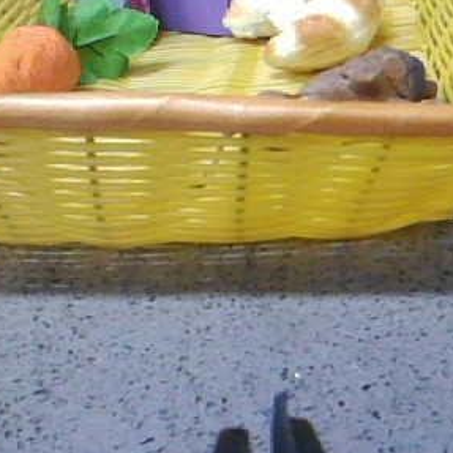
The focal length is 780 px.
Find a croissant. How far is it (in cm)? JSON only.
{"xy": [314, 2], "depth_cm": 41.2}
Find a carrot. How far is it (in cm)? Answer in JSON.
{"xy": [33, 57], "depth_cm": 36.6}
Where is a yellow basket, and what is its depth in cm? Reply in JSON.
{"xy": [164, 155], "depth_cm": 22.9}
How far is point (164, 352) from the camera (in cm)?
23.8
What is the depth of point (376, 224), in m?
0.261
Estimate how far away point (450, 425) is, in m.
0.206
